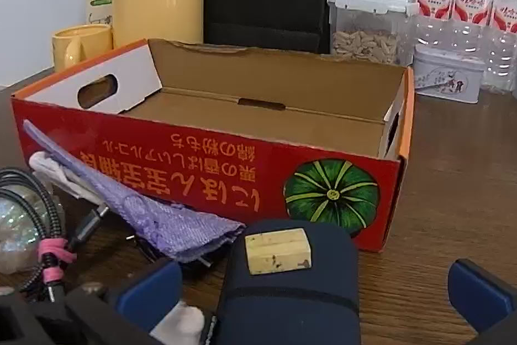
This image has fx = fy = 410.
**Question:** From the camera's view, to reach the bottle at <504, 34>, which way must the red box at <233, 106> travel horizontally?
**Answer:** Right.

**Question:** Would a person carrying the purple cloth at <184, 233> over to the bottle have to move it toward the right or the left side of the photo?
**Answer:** Right.

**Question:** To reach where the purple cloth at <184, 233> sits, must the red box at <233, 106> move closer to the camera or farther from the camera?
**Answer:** Closer.

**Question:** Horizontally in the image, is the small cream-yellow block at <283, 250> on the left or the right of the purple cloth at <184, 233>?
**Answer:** Right.

